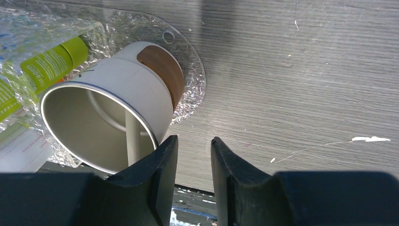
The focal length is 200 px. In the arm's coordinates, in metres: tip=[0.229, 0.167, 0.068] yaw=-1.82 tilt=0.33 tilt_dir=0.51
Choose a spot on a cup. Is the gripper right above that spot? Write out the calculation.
Cup: at (136, 80)
Where the gripper would land: (207, 99)
Error right in the picture ≈ -0.030 m
Error up in the picture ≈ 0.050 m
Picture right, in the arm's axes = (cos(yaw), sin(yaw)) = (cos(-1.82), sin(-1.82)) = (-0.247, -0.969)
Picture up, in the arm's axes = (-sin(yaw), cos(yaw)) = (0.969, -0.247)
Move = error right × picture right + error up × picture up = -0.030 × (-0.247, -0.969) + 0.050 × (0.969, -0.247) = (0.056, 0.017) m
New position = tip + move = (0.229, 0.167) + (0.056, 0.017) = (0.285, 0.184) m
Length of the move = √(0.056² + 0.017²) = 0.059 m
Lined up (within 0.02 m)? 0.059 ≥ 0.02, so no
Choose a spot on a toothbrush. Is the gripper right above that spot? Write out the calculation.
Toothbrush: at (132, 141)
Where the gripper would land: (207, 99)
Error right in the picture ≈ -0.039 m
Error up in the picture ≈ 0.003 m
Picture right, in the arm's axes = (cos(yaw), sin(yaw)) = (cos(-1.82), sin(-1.82)) = (-0.247, -0.969)
Picture up, in the arm's axes = (-sin(yaw), cos(yaw)) = (0.969, -0.247)
Move = error right × picture right + error up × picture up = -0.039 × (-0.247, -0.969) + 0.003 × (0.969, -0.247) = (0.013, 0.037) m
New position = tip + move = (0.229, 0.167) + (0.013, 0.037) = (0.242, 0.204) m
Length of the move = √(0.013² + 0.037²) = 0.039 m
Lined up (within 0.02 m)? 0.039 ≥ 0.02, so no
